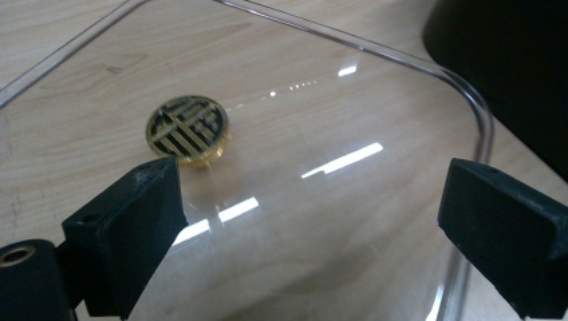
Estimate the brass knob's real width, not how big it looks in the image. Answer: 33 mm
